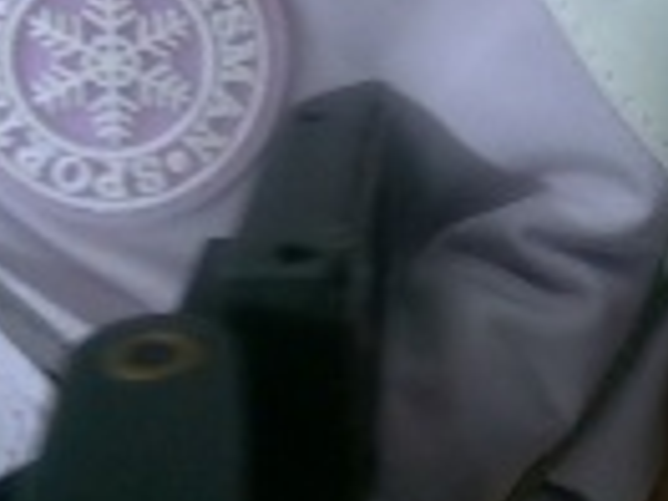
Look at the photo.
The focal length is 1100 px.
- camera to the round snowflake badge at (108, 53) distance pls
- 9.4 centimetres
- camera to pixel (493, 7) distance pls
- 8.5 centimetres
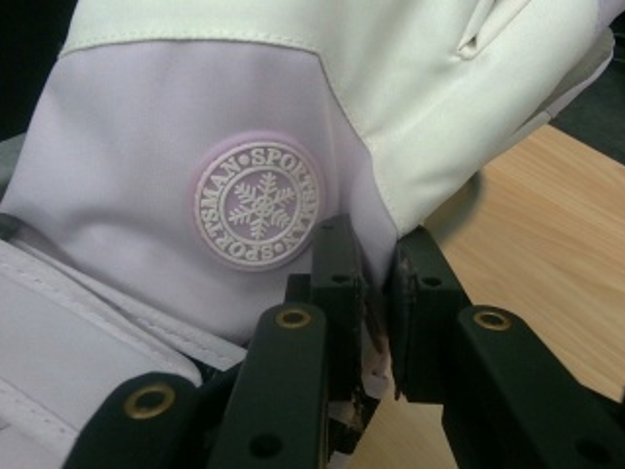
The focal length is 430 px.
- camera to pixel (346, 96) distance pls
- 9.1 centimetres
- camera to the round snowflake badge at (256, 208) distance pls
- 9.2 centimetres
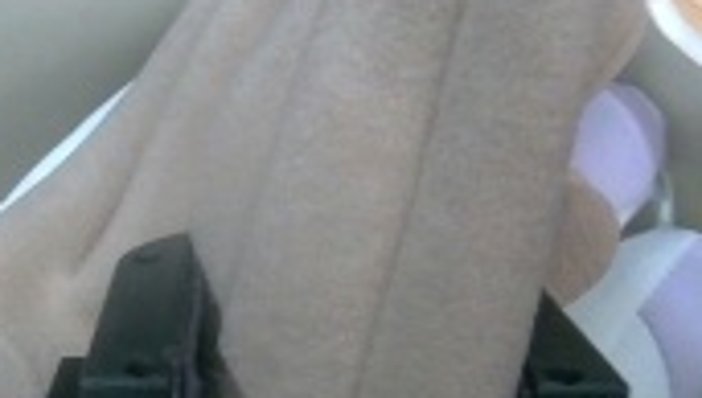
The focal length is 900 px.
- camera to the beige garment at (383, 133) distance pls
- 8.3 centimetres
- camera to pixel (92, 215) distance pls
- 12.6 centimetres
